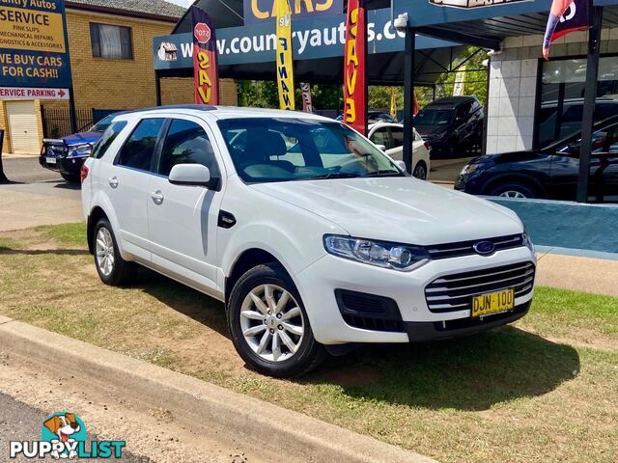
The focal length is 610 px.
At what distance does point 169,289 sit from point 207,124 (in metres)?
1.99

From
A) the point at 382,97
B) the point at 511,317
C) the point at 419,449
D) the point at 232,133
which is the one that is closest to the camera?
the point at 419,449

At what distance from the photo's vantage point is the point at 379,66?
65.5 ft

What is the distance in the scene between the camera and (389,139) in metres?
13.7

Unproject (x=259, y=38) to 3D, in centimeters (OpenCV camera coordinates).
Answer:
(-116, -451, 1424)

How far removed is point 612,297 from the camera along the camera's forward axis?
557 centimetres

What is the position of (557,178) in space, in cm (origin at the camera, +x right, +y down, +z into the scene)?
(329, -70, 809)

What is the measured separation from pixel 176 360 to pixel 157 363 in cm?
13

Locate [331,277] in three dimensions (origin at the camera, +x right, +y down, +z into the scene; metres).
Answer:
(0.13, 0.26, 3.53)

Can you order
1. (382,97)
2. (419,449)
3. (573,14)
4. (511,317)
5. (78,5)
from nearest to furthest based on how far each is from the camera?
(419,449) → (511,317) → (573,14) → (78,5) → (382,97)

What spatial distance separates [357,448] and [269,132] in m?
2.62

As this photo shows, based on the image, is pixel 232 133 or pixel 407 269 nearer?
pixel 407 269

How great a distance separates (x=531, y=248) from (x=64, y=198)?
1125 centimetres

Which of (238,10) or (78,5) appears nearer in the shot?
(238,10)

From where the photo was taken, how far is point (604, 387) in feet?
12.7

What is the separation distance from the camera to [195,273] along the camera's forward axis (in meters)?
4.70

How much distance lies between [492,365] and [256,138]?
94.9 inches

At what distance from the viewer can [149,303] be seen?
565cm

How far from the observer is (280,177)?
4.45 meters

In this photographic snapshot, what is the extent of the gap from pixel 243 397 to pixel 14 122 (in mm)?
27862

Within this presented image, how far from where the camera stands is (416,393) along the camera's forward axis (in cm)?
378

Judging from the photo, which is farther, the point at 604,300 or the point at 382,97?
the point at 382,97

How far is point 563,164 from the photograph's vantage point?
8070mm
